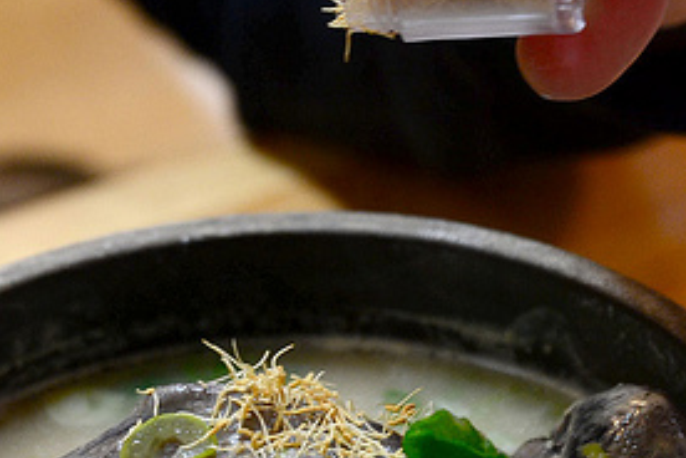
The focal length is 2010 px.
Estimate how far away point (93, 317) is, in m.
0.37
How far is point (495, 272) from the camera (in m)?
0.36
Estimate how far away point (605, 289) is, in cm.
34.2
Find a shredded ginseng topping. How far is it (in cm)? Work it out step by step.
Location: (297, 429)
Opposite edges: (214, 409), (398, 451)
Size in the image = sqrt((398 - 214)**2 + (451 - 409)**2) = 189 px
True size ~ 3.0 cm
Depth = focal length * true size / size in the image = 2010 * 3.0 / 189 = 31.9 cm
